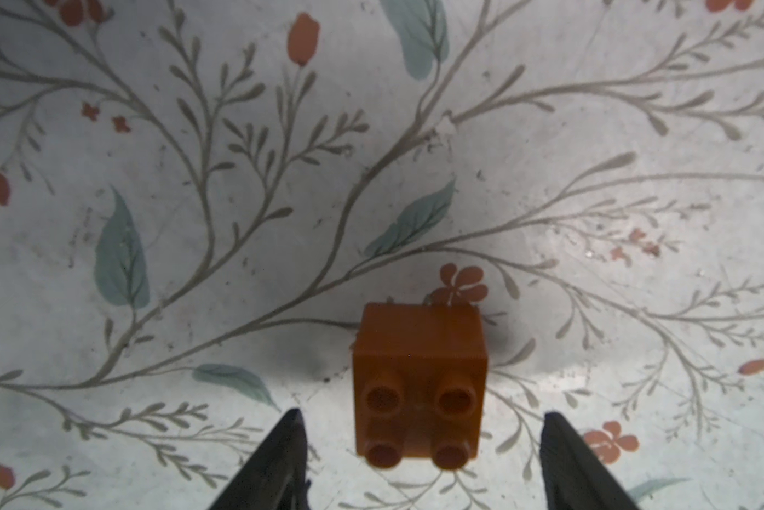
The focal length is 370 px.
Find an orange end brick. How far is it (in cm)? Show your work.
Pixel: (418, 358)
Edge pixels: (353, 385), (484, 388)
Span in pixels = sqrt((484 - 353)^2 + (388 - 385)^2) = 131 px
True span ≈ 3.0 cm
Depth = focal length * true span / span in pixels = 370 * 3.0 / 131 = 8.5 cm
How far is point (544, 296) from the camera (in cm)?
10.1
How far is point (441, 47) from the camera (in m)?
0.079
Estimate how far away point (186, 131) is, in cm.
8.4
